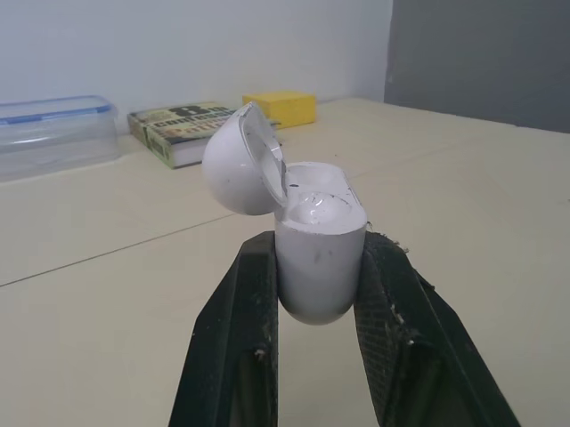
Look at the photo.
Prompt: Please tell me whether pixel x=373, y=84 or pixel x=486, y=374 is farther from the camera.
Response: pixel x=373, y=84

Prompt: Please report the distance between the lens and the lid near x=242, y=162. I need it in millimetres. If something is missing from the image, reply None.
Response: 68

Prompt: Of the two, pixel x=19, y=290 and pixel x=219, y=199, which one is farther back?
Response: pixel x=19, y=290

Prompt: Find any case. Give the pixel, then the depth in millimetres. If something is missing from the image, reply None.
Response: x=320, y=258, 73 mm

